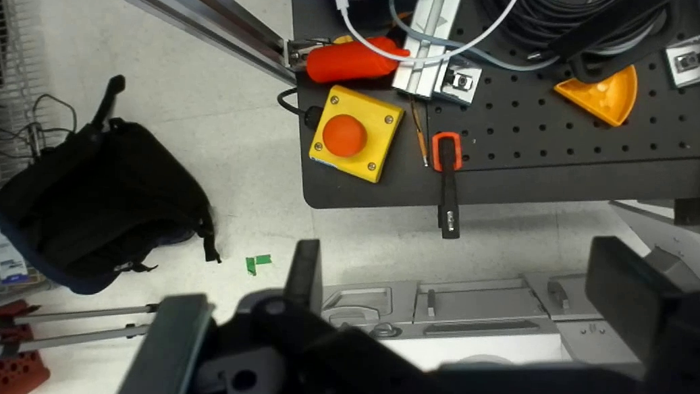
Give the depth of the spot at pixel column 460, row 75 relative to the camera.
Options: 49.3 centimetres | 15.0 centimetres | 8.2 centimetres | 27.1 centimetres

49.3 centimetres

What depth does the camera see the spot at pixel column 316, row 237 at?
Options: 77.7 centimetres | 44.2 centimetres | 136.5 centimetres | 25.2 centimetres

136.5 centimetres

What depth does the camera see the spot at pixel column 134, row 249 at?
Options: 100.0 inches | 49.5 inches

49.5 inches

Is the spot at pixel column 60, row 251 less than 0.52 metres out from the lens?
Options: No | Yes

No

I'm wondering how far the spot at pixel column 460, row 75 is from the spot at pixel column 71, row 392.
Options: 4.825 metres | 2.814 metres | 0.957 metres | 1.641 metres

1.641 metres

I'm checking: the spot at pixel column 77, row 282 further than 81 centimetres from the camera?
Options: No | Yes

Yes

